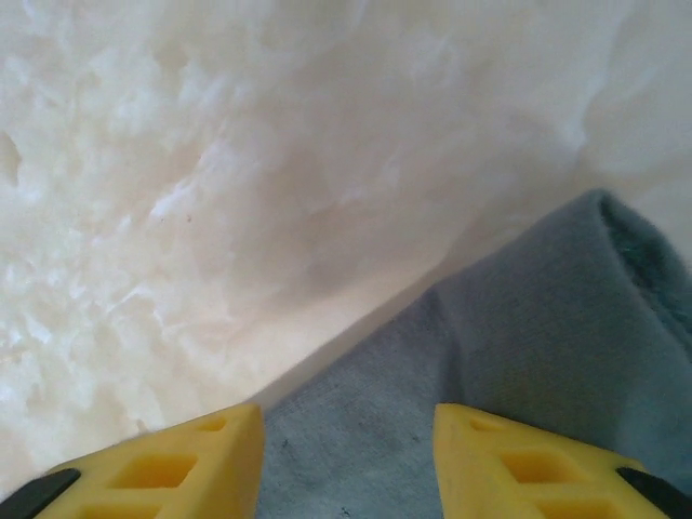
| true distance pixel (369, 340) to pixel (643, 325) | 5.9 cm |
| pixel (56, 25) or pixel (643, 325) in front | pixel (643, 325) |
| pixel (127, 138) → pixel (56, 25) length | 4.5 cm |
